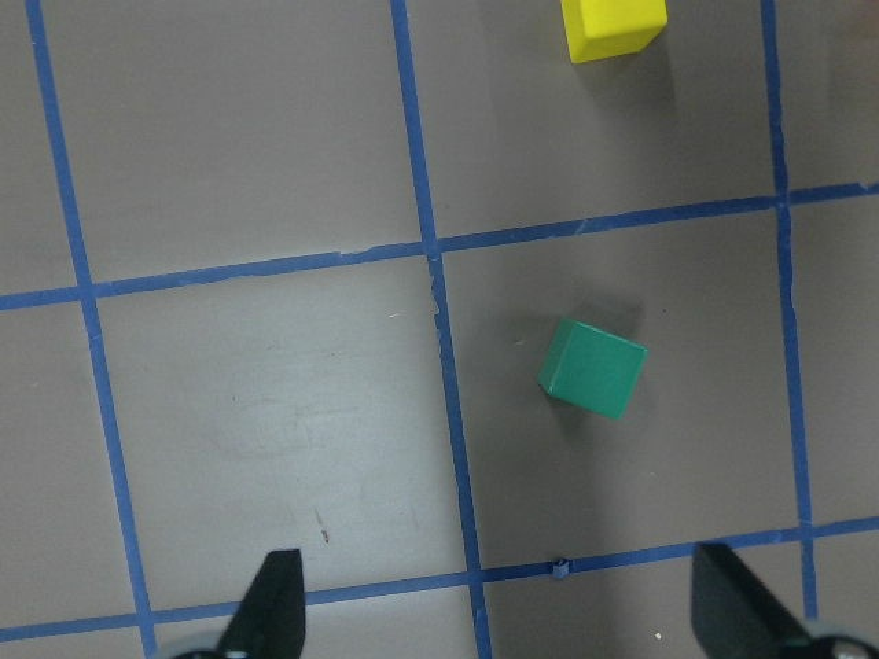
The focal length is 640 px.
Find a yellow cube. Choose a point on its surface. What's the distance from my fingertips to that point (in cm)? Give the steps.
Where the fingertips would meet: pixel (492, 559), depth ≈ 16.0 cm
Yellow cube: pixel (602, 28), depth ≈ 37.7 cm
Ahead = object depth - fingertip depth = 37.7 - 16.0 = 21.7 cm
Right of the fingertips ≈ 8.1 cm
Down from the fingertips ≈ -23.7 cm
Straight-line distance = sqrt(ahead^2 + right^2 + down^2) = sqrt(21.7^2 + 8.1^2 + (-23.7)^2) = 33.1 cm
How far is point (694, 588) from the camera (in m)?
0.144
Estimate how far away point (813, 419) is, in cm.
44.9
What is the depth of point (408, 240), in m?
0.434
